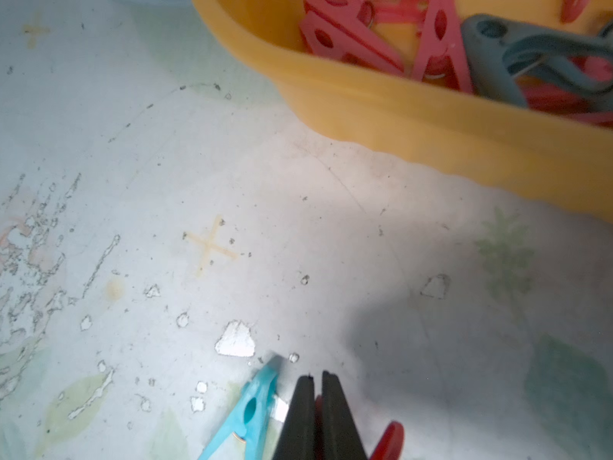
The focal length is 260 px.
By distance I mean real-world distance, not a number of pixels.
The distance separating the spot at pixel (297, 229) and the spot at pixel (198, 370) is roughly 3 inches.
The distance from the camera to the spot at pixel (312, 201) comes out to 5 inches.
Comparing how far the spot at pixel (297, 229) and the spot at pixel (117, 201) are from the camera, the nearer is the spot at pixel (297, 229).
The camera sees the spot at pixel (218, 303) at a depth of 5 inches.
From where the picture was taken, the spot at pixel (171, 371) is about 5 inches away.
As the crow flies, the spot at pixel (267, 289) to the spot at pixel (312, 201) is 2 inches.
The range from the camera to the spot at pixel (198, 370) is 5 inches.
The range from the camera to the spot at pixel (267, 289) is 5 inches.
